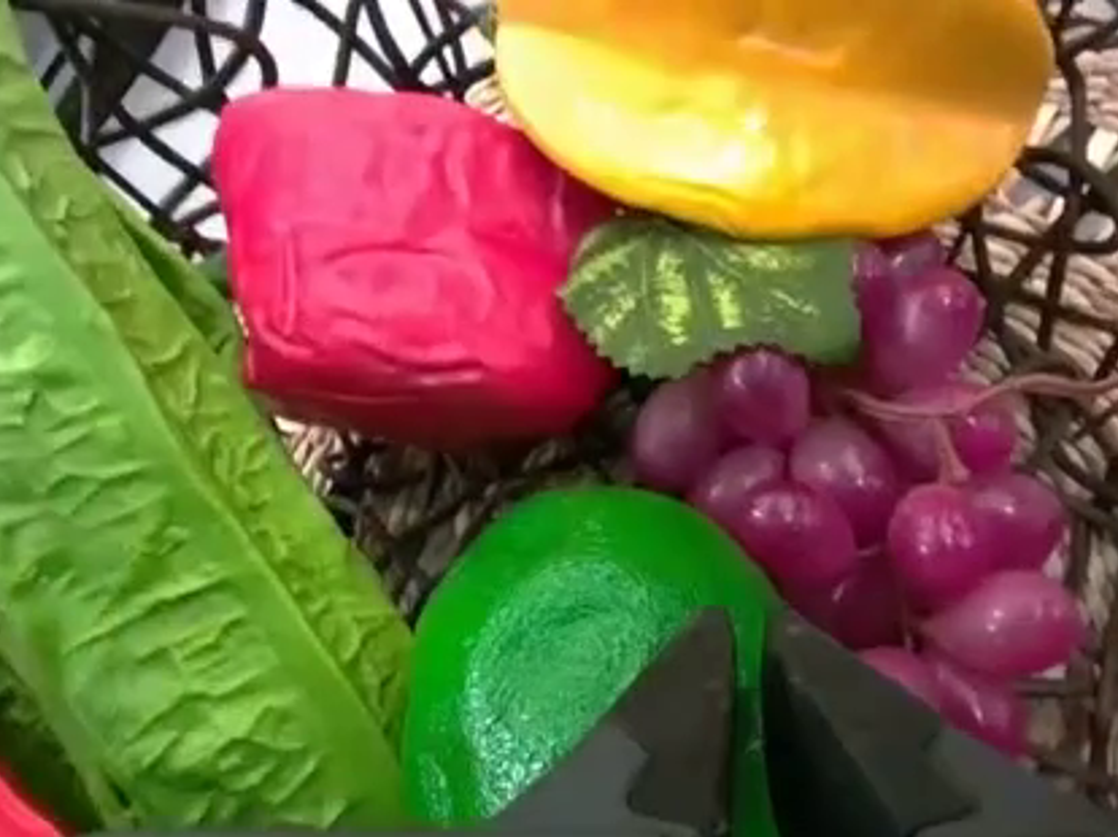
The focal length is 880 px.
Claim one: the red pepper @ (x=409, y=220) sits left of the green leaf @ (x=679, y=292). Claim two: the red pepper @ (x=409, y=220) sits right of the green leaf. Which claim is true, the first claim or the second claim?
the first claim

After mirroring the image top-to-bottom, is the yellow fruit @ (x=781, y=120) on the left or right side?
right

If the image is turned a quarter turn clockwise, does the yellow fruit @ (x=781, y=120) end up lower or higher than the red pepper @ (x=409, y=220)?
lower

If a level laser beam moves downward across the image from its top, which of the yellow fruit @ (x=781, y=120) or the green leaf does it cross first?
the yellow fruit

